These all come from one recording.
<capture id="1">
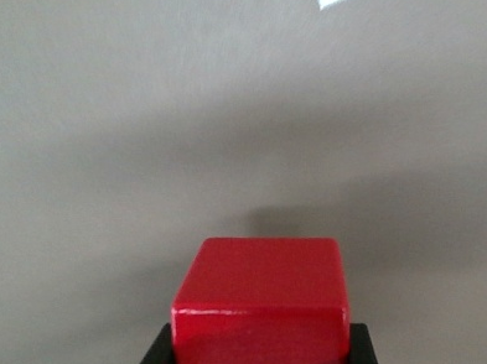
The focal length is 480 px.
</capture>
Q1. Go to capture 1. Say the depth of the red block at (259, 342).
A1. about 5.4 in

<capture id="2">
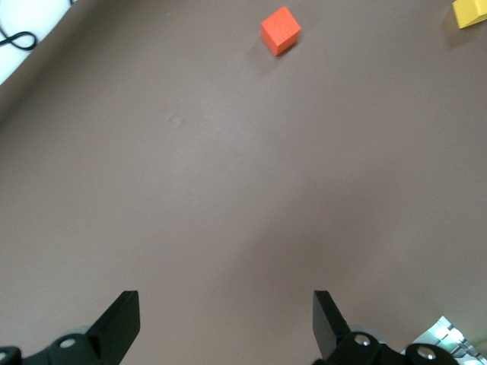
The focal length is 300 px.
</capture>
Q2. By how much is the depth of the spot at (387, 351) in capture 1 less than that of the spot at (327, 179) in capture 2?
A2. 12.6 in

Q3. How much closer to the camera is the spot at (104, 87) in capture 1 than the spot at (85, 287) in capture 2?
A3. 14.4 in

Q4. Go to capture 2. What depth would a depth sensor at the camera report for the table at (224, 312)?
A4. about 23.0 in

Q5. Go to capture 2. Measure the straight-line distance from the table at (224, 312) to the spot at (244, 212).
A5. about 8.1 in

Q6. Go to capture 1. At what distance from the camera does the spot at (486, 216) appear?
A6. about 8.6 in

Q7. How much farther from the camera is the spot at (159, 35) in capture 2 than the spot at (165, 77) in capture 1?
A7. 12.9 in

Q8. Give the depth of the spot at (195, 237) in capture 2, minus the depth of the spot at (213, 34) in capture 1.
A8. 14.3 in

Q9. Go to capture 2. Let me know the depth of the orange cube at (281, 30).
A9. about 19.6 in

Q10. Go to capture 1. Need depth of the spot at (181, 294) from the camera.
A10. about 5.6 in

